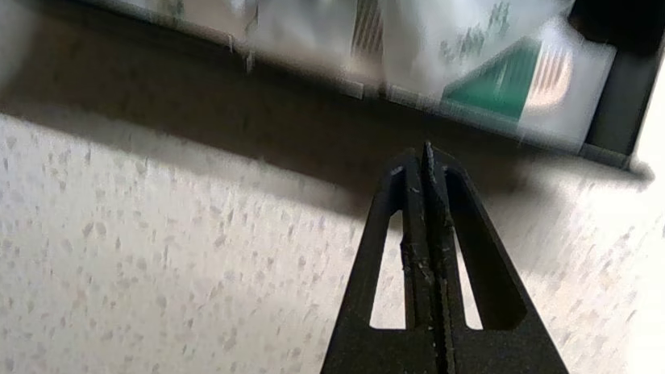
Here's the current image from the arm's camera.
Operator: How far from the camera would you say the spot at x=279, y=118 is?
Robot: 20.9 centimetres from the camera.
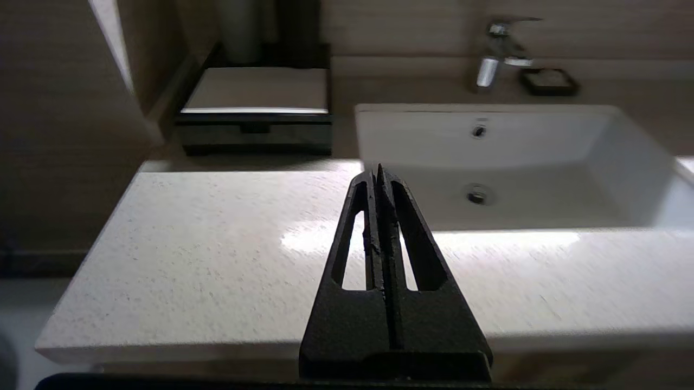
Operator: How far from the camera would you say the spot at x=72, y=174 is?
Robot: 56.6 centimetres from the camera.
